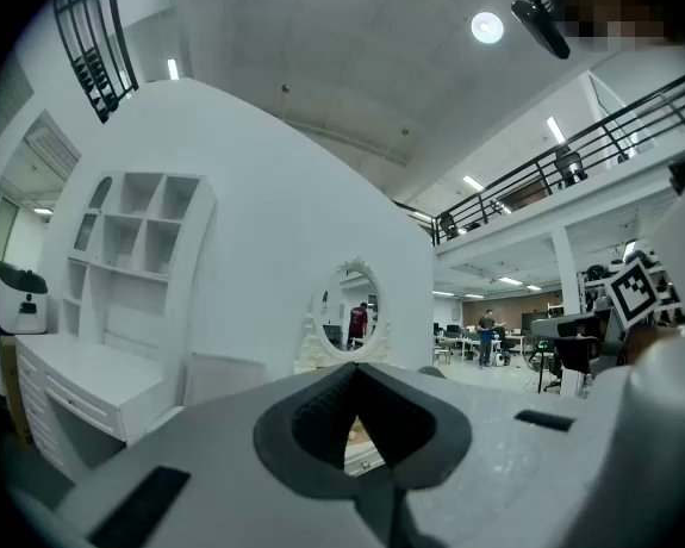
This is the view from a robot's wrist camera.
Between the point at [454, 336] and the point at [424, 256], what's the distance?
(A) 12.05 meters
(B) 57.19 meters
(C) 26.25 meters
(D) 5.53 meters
(D)
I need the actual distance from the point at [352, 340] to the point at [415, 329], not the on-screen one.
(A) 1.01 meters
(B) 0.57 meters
(B)
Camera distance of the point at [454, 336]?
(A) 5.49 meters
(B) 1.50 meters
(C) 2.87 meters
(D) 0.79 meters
(A)
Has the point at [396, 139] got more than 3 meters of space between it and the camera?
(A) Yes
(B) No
(A)
